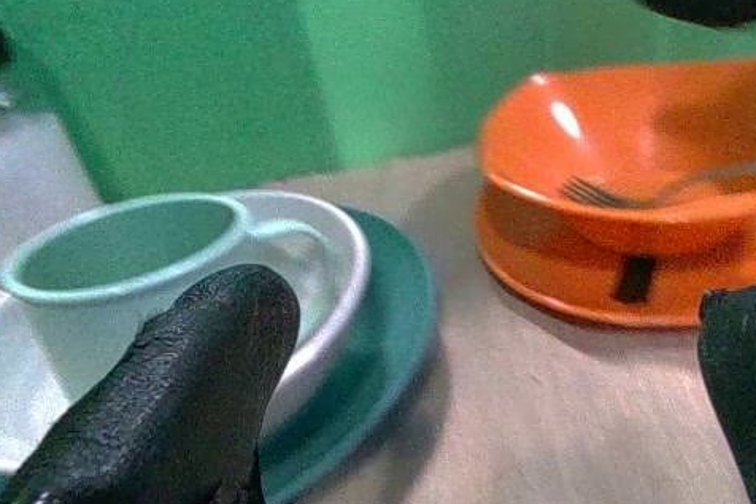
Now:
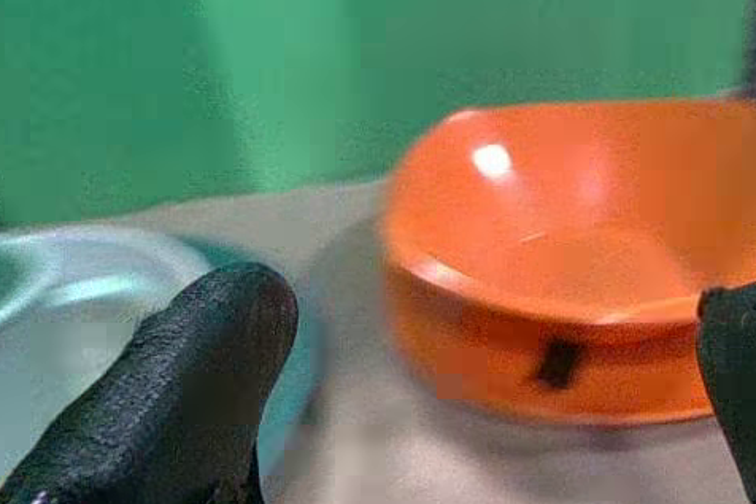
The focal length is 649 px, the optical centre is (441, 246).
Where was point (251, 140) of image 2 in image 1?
[341, 123]
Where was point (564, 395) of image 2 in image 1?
[644, 303]
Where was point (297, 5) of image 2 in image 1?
[381, 2]
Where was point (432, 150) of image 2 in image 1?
[510, 117]
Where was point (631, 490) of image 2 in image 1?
hidden
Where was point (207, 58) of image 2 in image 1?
[304, 52]
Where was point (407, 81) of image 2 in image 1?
[476, 64]
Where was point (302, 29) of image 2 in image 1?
[385, 22]
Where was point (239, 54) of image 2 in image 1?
[331, 48]
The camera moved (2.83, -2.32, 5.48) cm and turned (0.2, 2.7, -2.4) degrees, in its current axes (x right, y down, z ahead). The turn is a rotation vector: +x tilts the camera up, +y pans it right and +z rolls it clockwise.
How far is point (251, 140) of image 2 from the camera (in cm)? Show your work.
Same point in image 1: (341, 123)
Lens distortion: small
Without the rotation = (341, 123) rotated by (-0.2, -2.7, 2.4) degrees = (315, 120)
Shift in x = 315 - 251 = 64 px
Pixels from centre = 315 - 441 = -126 px
Depth = (focal length * move right - pixels from centre * move ahead) / shift = (649 * 2.83 - (-126) * 5.48) / 64 = (1836.67 - (-690.48)) / 64 = 2527.15 / 64 = 39.5 cm
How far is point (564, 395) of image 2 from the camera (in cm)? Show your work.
Same point in image 1: (644, 303)
Lens distortion: small
Without the rotation = (644, 303) rotated by (-0.2, -2.7, 2.4) degrees = (608, 312)
Shift in y = 312 - 395 = -83 px
Pixels from centre = 312 - 246 = 66 px
Depth = (focal length * move down - pixels from centre * move ahead) / shift = (649 * (-2.32) - 66 * 5.48) / (-83) = (-1505.68 - 361.68) / (-83) = -1867.36 / (-83) = 22.5 cm
